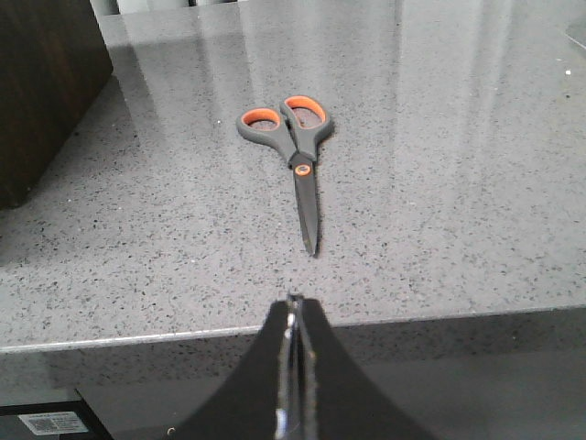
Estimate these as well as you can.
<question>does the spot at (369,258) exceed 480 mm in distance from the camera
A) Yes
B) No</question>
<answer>B)</answer>
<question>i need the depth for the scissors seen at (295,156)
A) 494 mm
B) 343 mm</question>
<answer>B)</answer>
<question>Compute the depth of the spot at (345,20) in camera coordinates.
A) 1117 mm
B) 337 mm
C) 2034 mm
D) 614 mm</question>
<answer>D)</answer>
